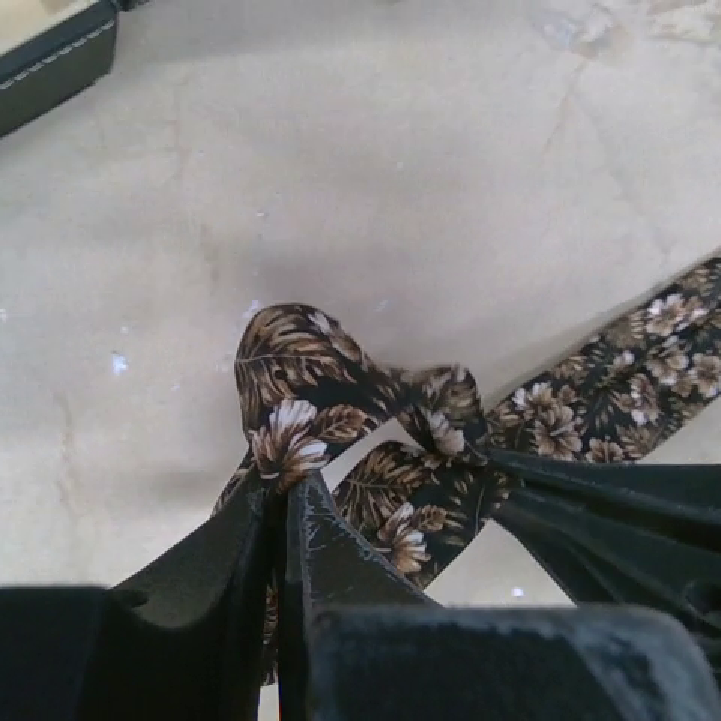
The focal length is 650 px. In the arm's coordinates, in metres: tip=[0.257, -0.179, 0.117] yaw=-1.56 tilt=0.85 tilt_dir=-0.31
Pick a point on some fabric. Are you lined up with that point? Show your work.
Fabric: pixel (601, 406)
Going straight down, the gripper lands at: (203, 420)
Error right in the picture: about 0.183 m
Error up in the picture: about 0.001 m
Picture right, in the arm's axes = (cos(yaw), sin(yaw)) = (cos(-1.56), sin(-1.56)) = (0.011, -1.000)
Picture up, in the arm's axes = (-sin(yaw), cos(yaw)) = (1.000, 0.011)
Move = error right * picture right + error up * picture up = 0.183 * (0.011, -1.000) + 0.001 * (1.000, 0.011) = (0.003, -0.183) m
New position = tip + move = (0.257, -0.179) + (0.003, -0.183) = (0.260, -0.362) m
Distance to move = sqrt(0.003^2 + (-0.183)^2) = 0.183 m
Lined up (within 0.02 m)? 0.183 >= 0.02, so no
